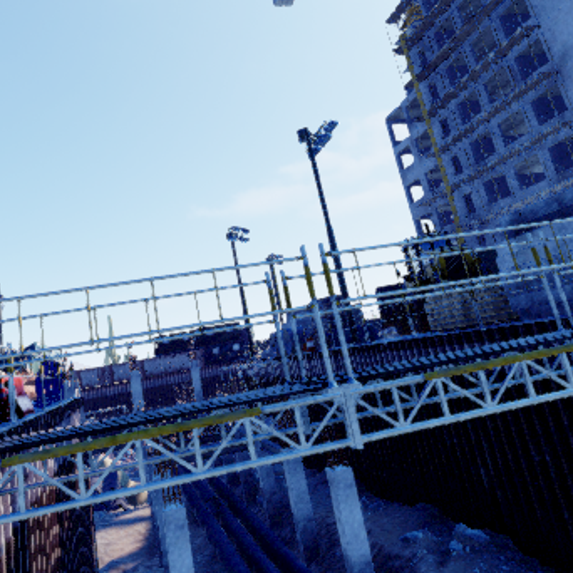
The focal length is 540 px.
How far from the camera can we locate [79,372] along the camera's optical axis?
6819 centimetres

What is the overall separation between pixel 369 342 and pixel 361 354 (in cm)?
63

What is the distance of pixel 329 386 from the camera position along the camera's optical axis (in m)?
5.51

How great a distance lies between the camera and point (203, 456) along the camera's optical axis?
2606 centimetres

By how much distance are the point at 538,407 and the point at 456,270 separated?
8.25 metres

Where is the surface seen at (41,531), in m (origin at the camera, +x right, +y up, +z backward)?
(-4.18, -4.02, -9.33)

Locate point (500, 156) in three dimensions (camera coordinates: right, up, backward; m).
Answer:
(17.31, 11.14, -45.57)

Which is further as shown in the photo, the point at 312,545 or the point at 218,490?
the point at 218,490

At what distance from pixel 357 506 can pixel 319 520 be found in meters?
8.33

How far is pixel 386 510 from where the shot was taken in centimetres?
2327

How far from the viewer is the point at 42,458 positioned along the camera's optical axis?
4.64 metres

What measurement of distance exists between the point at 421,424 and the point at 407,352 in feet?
50.4

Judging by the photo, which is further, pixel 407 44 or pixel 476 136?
pixel 407 44

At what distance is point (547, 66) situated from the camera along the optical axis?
136 feet

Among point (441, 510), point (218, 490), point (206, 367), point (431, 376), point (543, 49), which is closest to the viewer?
point (431, 376)

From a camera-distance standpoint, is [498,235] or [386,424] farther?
[498,235]

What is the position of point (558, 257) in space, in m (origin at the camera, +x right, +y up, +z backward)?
(6.62, 0.91, -14.31)

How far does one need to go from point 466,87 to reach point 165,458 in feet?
167

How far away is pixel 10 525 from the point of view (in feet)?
23.2

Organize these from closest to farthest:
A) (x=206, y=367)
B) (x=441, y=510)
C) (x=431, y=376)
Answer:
(x=431, y=376) → (x=441, y=510) → (x=206, y=367)

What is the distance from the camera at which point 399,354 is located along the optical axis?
21564mm

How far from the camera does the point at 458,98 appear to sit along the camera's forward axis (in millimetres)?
51207

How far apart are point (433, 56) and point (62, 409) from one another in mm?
51509
